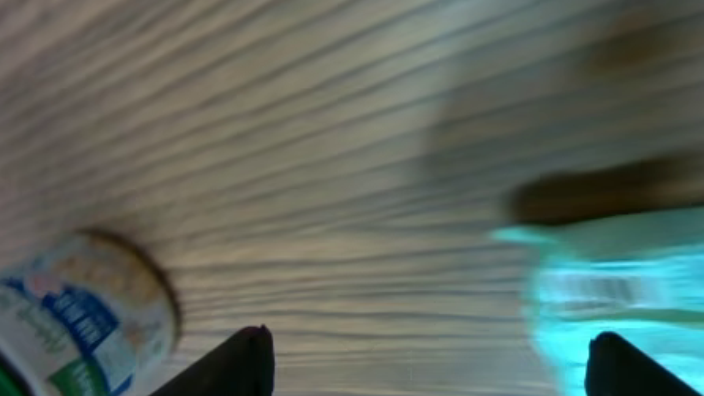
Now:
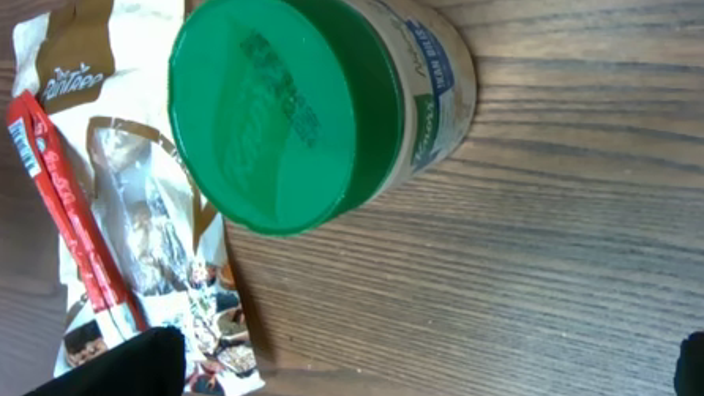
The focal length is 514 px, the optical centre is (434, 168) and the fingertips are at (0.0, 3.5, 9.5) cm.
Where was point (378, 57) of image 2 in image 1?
out of view
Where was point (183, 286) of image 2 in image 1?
out of view
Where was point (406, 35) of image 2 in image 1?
[36, 318]
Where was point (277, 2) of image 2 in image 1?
out of view
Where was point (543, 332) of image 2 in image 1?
out of view
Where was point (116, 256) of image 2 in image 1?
out of view
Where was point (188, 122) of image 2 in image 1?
out of view
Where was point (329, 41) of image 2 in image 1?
out of view
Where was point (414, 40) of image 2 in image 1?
[49, 317]
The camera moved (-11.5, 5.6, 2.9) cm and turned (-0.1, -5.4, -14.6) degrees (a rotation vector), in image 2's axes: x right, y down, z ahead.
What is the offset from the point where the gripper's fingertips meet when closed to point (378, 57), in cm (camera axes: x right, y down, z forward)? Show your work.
Same point in image 1: out of view, so can't triangulate
Estimated depth ~ 13.2 cm
Right of the camera = (x - centre x) * depth / focal length = (378 - 434) * 13.2 / 514 = -1.4 cm
Down from the camera = (y - centre y) * depth / focal length = (57 - 168) * 13.2 / 514 = -2.9 cm
From the fingertips = (right, down, depth) - fingertips = (-1.4, -2.9, 13.2) - (0.0, 3.5, 9.5) = (-1.4, -6.4, 3.7) cm
Would closing now pinch that exact spot? no
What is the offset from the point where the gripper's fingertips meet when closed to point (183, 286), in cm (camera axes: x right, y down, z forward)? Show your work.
Same point in image 1: out of view, so can't triangulate
Estimated depth ~ 26.4 cm
Right of the camera = (x - centre x) * depth / focal length = (183 - 434) * 26.4 / 514 = -12.9 cm
Down from the camera = (y - centre y) * depth / focal length = (286 - 168) * 26.4 / 514 = 6.1 cm
From the fingertips = (right, down, depth) - fingertips = (-12.9, 6.1, 26.4) - (0.0, 3.5, 9.5) = (-12.9, 2.6, 16.9) cm
Would closing now pinch that exact spot? no
